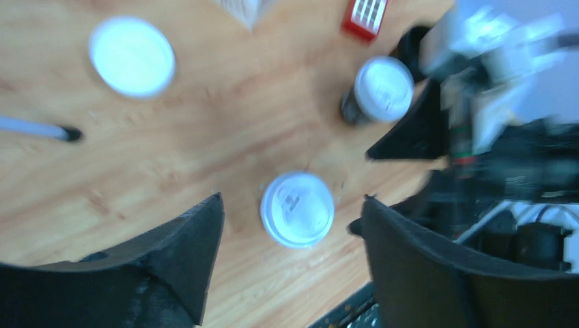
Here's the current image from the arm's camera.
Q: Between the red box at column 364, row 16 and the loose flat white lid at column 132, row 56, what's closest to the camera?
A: loose flat white lid
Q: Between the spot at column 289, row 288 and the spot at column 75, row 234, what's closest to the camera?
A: spot at column 75, row 234
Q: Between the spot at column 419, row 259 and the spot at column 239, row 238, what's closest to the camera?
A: spot at column 419, row 259
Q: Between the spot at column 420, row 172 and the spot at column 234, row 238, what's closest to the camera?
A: spot at column 234, row 238
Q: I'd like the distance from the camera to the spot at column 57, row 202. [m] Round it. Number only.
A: 0.35
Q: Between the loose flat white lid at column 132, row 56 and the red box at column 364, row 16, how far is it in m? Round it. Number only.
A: 0.38
